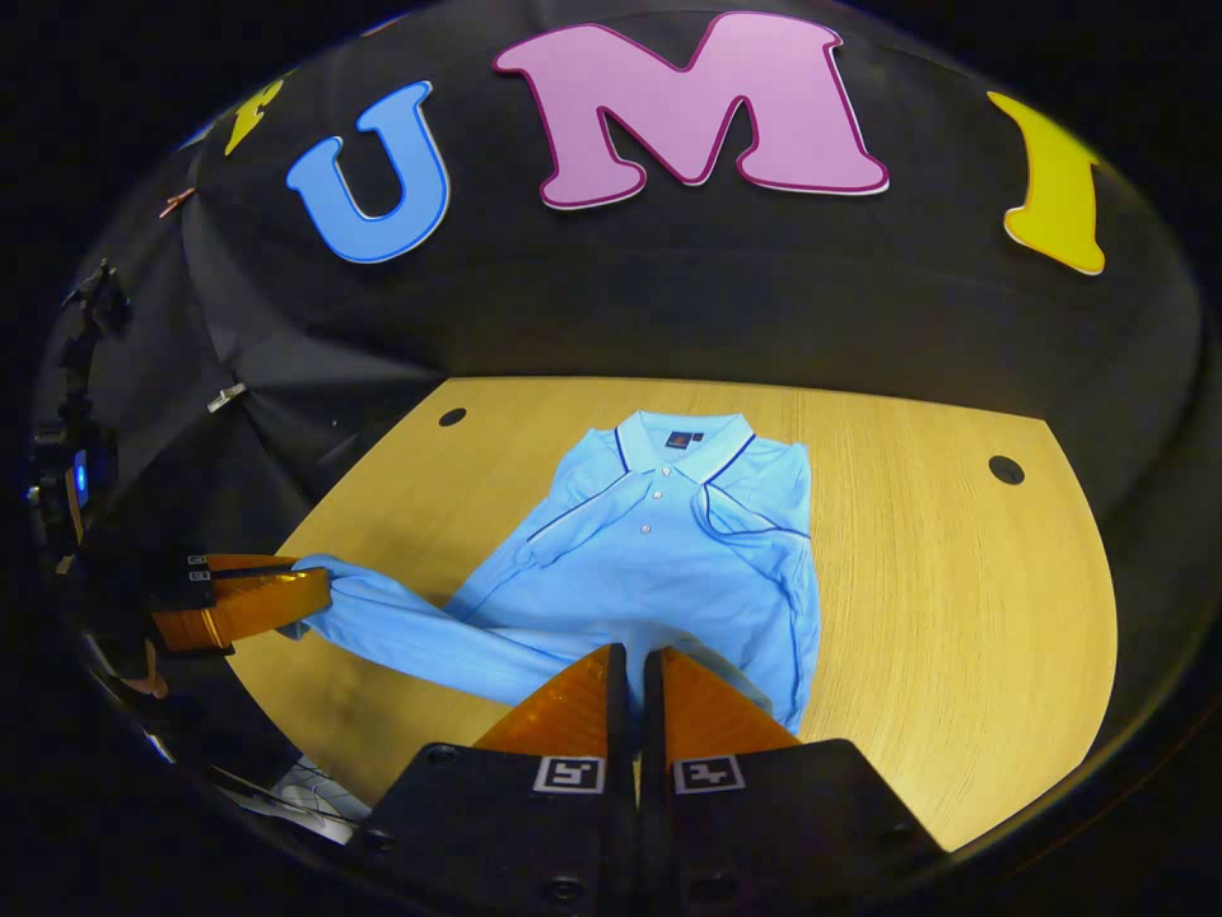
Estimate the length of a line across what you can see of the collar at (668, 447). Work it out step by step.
Real size ~ 14.6 cm
Opposite edges: (618, 446), (742, 449)
Size in pixels = sqrt((742 - 618)**2 + (449 - 446)**2) = 124 px
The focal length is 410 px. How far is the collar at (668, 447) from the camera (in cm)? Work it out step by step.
Distance = focal length * real size / size in pixels = 410 * 14.6 / 124 = 48.3 cm
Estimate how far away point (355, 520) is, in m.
0.491
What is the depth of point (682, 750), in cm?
7.2
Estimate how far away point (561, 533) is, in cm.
37.9
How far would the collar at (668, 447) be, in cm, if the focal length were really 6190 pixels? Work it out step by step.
Distance = focal length * real size / size in pixels = 6190 * 14.6 / 124 = 728.8 cm
